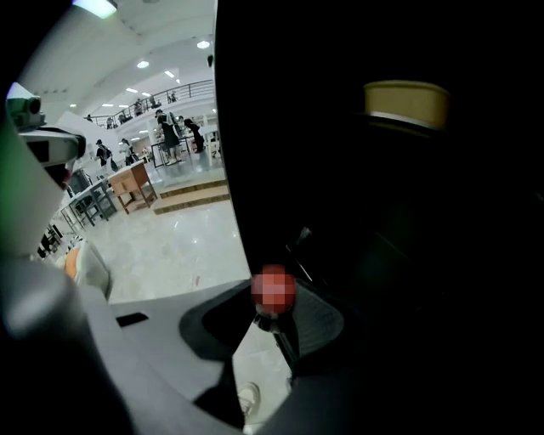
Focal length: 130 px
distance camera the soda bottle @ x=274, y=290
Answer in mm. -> About 95mm.
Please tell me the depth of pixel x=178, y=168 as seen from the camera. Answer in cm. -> About 275.6cm.
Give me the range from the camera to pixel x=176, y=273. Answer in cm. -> About 87.6cm.
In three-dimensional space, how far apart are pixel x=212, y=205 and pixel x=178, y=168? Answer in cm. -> About 216.6cm.
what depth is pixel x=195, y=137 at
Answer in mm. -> About 4228mm.
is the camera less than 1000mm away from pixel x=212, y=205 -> No.
